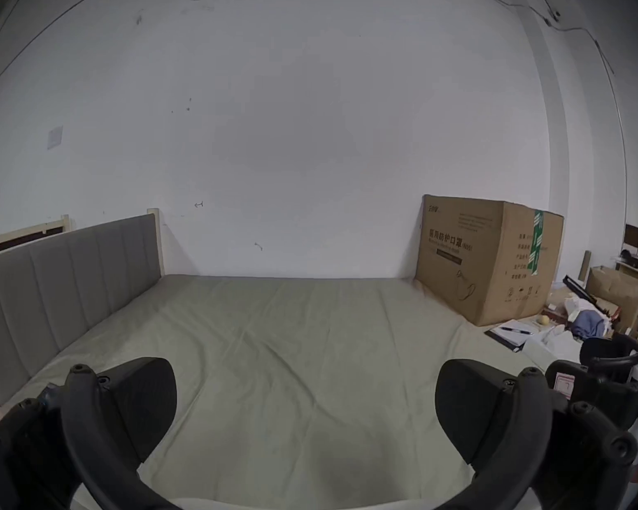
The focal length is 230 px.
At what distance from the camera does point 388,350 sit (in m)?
0.655

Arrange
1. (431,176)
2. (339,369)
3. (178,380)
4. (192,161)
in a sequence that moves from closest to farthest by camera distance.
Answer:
1. (178,380)
2. (339,369)
3. (192,161)
4. (431,176)

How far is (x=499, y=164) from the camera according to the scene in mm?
1220

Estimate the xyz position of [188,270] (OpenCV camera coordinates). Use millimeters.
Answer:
(-740, 94, 1193)

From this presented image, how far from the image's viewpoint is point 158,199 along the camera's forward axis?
3.528 ft

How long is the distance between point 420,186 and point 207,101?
4.185 feet

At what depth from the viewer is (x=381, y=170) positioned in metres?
1.183

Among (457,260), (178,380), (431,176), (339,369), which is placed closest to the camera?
(178,380)

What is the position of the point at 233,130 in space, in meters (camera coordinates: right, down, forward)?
(-0.437, -0.646, 1.043)

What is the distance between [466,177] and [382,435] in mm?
1441

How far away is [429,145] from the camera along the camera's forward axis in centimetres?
116.5

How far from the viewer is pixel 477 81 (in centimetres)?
105.4

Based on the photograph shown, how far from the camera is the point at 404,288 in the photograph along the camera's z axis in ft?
3.781

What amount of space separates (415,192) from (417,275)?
0.488 meters

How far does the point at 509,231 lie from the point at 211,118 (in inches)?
57.47

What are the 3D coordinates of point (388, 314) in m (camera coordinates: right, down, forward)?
(0.273, 0.234, 0.879)

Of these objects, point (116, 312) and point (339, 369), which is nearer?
point (339, 369)

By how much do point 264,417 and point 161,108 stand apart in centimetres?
149.8

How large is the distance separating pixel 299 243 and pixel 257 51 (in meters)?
1.128

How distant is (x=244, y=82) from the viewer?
3.201 feet

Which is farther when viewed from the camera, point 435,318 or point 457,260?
point 457,260

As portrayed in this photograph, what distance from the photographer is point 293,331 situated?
29.19 inches
